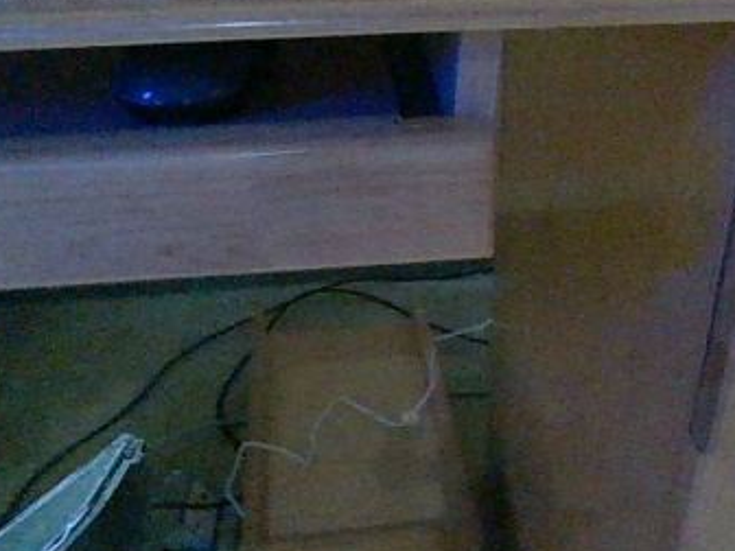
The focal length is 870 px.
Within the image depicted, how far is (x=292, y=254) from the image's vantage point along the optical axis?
1.027 feet

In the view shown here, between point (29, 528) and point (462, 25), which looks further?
point (462, 25)

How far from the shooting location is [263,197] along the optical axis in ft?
0.992

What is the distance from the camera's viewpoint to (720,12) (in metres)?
0.276

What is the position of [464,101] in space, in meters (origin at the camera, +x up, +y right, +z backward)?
(0.060, 0.034, -0.299)

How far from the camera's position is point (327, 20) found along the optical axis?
0.270m

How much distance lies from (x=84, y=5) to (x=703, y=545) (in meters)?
0.369

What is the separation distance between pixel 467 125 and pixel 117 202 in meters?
0.122

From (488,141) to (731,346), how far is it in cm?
14.7

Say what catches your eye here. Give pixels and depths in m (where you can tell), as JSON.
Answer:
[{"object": "mouse", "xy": [189, 88], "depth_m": 0.300}, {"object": "small wooden box", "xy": [351, 464]}]

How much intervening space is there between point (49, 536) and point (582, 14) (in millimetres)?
241

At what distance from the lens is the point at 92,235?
305 millimetres

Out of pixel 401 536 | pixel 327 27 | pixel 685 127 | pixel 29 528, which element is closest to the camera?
pixel 29 528

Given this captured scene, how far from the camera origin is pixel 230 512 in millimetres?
1197

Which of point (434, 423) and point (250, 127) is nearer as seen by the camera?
point (250, 127)

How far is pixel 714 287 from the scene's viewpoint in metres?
0.366

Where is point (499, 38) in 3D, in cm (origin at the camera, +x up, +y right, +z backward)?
(7.9, 4.4, -28.8)

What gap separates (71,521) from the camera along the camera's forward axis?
0.276ft
